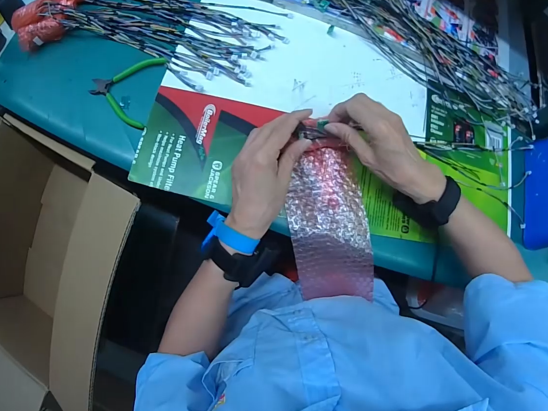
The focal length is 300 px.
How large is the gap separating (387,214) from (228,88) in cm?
27.4

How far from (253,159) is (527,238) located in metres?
0.483

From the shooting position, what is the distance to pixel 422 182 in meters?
0.296

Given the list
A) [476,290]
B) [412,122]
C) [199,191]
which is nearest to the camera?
[476,290]

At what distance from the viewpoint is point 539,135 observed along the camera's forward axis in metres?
0.378

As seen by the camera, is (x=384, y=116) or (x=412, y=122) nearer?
(x=384, y=116)

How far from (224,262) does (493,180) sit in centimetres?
43.3

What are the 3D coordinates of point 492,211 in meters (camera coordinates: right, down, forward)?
(0.350, 0.018, 0.393)

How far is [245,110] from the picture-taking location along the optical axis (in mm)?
382

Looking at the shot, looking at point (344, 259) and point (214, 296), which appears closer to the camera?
point (214, 296)

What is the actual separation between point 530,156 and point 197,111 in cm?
57.5

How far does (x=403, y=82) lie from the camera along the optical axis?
0.406m

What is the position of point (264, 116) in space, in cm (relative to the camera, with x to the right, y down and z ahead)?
(-1.5, -11.7, 38.5)

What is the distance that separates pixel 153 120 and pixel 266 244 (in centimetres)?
22.0

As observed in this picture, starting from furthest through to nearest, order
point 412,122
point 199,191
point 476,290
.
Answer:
point 412,122, point 199,191, point 476,290

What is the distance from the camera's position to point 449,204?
0.947 ft

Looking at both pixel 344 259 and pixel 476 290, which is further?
pixel 344 259

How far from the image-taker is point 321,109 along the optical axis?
390mm

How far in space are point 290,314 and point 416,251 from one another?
0.190m

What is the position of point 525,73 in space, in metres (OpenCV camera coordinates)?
(0.501, -0.259, 0.402)

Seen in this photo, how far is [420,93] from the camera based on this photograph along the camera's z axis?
0.404 metres

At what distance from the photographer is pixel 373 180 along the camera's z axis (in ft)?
1.261

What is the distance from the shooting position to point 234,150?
375mm
